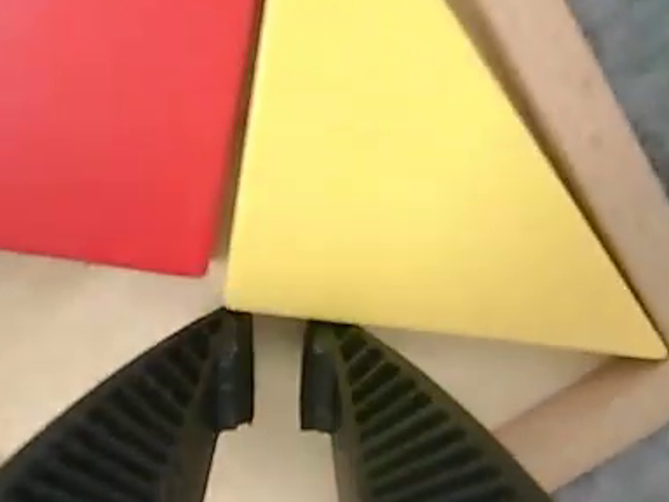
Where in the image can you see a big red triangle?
(53, 103)

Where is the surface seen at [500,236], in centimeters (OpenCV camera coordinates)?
(2.4, -0.2, 11.3)

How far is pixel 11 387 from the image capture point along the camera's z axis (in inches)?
4.79

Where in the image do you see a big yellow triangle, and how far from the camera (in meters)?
(399, 189), 0.110 meters

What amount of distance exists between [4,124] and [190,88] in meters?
0.024

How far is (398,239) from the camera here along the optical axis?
0.112 meters

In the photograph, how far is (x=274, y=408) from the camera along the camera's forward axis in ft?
0.420

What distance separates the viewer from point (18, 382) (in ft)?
0.399

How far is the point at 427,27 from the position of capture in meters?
0.103

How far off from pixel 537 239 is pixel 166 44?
0.059 metres

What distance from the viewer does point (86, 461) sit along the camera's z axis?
0.091 m

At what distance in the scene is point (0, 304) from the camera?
0.117 metres

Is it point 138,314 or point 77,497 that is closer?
point 77,497

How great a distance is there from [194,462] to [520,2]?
7.4 centimetres

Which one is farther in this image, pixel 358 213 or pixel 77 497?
pixel 358 213

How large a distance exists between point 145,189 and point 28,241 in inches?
0.68

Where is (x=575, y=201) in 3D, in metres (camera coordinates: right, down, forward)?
(0.036, -0.007, 0.118)

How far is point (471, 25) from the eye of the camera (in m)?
0.109
